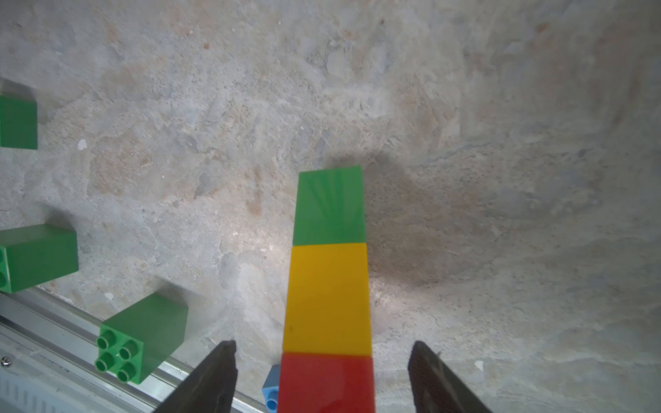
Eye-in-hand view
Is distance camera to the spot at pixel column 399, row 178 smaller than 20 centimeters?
Yes.
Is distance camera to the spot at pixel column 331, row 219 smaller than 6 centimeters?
No.
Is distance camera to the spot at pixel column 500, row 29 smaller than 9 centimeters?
No.
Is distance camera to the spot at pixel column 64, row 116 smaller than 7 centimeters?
No.
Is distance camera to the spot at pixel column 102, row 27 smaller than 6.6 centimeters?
No.
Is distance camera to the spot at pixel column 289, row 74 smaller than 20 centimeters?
Yes.
